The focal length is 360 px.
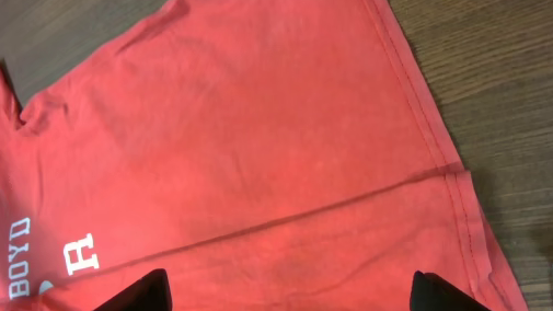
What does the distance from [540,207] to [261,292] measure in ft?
0.67

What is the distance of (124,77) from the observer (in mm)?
353

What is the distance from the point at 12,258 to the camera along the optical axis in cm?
44.0

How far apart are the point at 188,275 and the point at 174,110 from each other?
148 mm

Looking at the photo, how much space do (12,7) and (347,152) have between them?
0.44m

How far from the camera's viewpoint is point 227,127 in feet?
0.98

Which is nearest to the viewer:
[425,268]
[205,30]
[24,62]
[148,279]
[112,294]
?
[148,279]

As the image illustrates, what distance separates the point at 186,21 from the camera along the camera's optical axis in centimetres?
31.7

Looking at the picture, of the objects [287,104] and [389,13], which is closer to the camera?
[389,13]

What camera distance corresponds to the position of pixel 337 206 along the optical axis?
256 mm

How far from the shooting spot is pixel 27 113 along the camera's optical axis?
0.42m

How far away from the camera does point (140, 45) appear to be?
0.34 meters

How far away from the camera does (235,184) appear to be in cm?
29.6

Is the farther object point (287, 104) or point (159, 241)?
point (159, 241)

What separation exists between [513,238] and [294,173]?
0.494 feet

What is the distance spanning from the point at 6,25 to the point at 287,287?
1.470 ft

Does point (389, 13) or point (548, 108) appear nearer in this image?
point (548, 108)

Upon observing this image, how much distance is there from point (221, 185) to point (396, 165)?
144 millimetres

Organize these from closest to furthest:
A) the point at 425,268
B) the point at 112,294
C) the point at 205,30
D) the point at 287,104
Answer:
the point at 425,268 → the point at 287,104 → the point at 205,30 → the point at 112,294

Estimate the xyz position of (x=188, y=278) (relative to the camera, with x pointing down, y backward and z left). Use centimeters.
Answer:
(10.9, -31.9, 7.7)

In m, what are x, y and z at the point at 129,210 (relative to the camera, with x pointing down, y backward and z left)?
(0.053, -0.351, 0.141)

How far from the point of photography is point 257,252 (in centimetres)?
28.7

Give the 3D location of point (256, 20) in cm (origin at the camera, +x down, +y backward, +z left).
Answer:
(-10.8, -28.6, 1.5)
